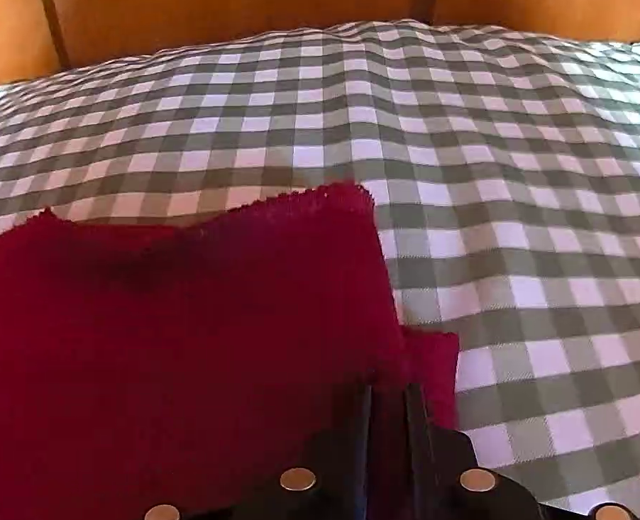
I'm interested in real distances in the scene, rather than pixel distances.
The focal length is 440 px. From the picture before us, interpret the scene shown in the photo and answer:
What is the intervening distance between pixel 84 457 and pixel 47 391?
3.0 centimetres

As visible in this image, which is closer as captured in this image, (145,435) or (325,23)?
(145,435)

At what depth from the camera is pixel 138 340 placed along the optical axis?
5.47 inches

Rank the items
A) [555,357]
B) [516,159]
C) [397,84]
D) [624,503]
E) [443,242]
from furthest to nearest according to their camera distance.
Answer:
1. [397,84]
2. [516,159]
3. [443,242]
4. [555,357]
5. [624,503]

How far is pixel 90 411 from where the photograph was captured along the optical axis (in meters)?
0.125

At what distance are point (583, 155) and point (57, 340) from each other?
0.901 feet

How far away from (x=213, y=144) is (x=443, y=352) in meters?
0.157

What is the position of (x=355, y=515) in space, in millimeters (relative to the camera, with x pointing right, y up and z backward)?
(5, -45, -68)

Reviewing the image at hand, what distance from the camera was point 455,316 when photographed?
15.1 centimetres

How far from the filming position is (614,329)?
0.143 metres

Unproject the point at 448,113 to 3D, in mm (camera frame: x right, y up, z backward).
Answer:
(72, 86, -237)

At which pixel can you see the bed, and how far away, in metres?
(638,256), 0.168 metres

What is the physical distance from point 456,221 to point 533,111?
124 mm

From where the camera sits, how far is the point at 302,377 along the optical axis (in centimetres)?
12.8

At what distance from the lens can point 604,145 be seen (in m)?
0.220

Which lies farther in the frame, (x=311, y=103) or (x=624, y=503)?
(x=311, y=103)

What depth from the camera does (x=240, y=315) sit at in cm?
14.1

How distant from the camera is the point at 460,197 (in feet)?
0.630
